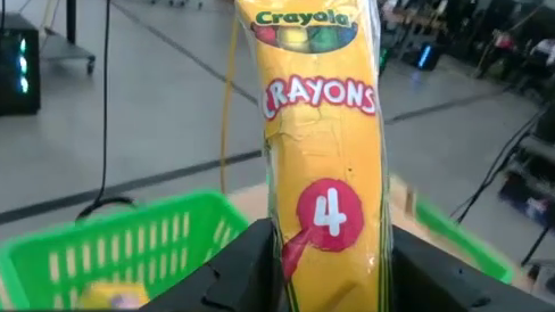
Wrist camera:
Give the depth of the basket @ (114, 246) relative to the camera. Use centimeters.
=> 20
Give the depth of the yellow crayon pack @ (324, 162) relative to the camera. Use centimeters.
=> 8
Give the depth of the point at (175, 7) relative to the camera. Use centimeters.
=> 468
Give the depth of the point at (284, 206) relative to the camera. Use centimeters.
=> 8
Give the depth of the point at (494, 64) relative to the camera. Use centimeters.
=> 446
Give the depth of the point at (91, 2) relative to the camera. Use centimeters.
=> 372
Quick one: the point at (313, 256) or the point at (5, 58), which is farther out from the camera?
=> point at (5, 58)
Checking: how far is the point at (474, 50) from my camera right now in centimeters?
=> 447
